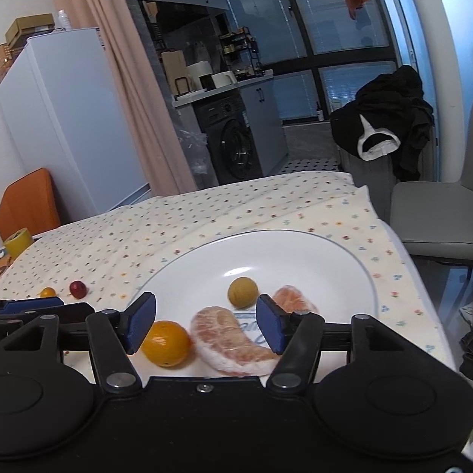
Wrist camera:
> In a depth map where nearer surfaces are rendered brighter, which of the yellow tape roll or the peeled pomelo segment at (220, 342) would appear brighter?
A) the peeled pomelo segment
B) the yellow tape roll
A) the peeled pomelo segment
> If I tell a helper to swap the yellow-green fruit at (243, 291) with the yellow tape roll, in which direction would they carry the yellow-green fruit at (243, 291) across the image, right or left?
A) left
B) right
A) left
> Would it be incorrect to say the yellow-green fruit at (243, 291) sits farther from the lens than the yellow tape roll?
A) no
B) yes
B) yes
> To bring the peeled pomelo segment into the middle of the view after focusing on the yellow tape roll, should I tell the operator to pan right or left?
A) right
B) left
A) right
